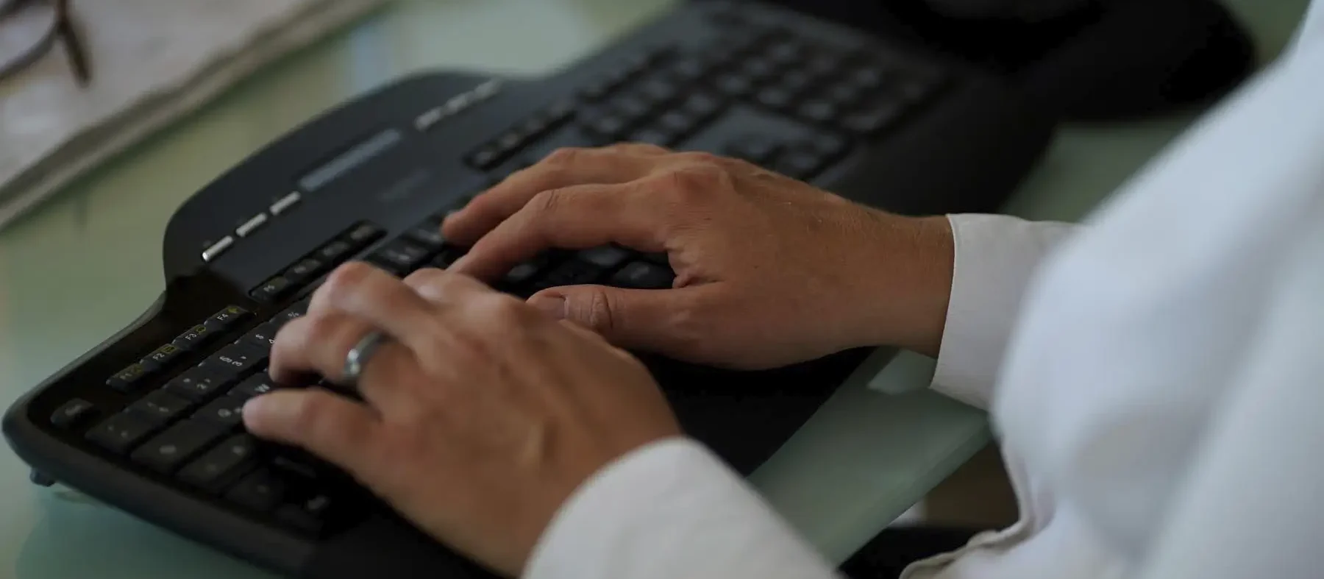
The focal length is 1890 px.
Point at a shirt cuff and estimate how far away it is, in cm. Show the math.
Pixel: (988, 297)
Edge pixels: (955, 398), (1014, 218)
Span in pixels = √((1014 − 955)² + (398 − 218)²) = 189 px
Physical span ≈ 8.5 cm
Depth = focal length × physical span ÷ span in pixels = 1890 × 8.5 ÷ 189 = 85.0 cm
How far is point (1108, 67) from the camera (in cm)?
104.7
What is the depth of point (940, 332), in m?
0.847
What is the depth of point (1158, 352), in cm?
68.0
